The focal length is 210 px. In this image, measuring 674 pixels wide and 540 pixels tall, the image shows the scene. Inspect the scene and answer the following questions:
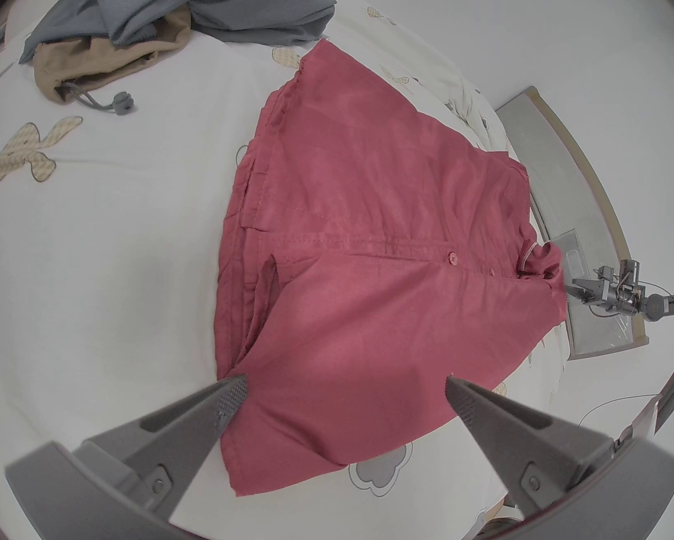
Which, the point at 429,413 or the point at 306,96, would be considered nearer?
the point at 429,413

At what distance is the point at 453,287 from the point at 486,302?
0.061m

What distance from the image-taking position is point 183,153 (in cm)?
9.0

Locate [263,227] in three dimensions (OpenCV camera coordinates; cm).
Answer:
(-3.5, -2.0, 9.9)

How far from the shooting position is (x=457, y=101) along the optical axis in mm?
462

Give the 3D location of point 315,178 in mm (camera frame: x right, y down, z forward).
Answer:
(-13, -56, 124)

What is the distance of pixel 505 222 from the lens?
0.314 m

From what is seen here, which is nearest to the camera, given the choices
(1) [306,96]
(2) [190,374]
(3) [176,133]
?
(2) [190,374]

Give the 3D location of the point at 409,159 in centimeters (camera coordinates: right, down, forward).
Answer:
(6.9, -10.7, 18.5)

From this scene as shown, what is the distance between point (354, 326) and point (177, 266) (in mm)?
88

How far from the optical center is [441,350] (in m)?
0.134

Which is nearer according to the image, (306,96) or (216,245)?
(216,245)

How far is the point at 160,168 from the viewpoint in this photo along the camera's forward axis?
0.269 feet

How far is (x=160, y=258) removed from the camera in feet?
0.242

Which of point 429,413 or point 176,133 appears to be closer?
point 176,133

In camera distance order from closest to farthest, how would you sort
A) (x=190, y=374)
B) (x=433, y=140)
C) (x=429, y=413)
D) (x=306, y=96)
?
(x=190, y=374), (x=429, y=413), (x=306, y=96), (x=433, y=140)

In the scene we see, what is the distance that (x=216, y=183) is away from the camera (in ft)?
0.309

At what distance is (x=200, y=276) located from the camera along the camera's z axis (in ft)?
0.263

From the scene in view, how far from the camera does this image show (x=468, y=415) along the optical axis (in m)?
0.066

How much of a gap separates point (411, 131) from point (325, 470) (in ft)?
0.970

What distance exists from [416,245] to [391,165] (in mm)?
73

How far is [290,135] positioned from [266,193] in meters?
0.049

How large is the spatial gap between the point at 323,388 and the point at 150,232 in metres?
0.105
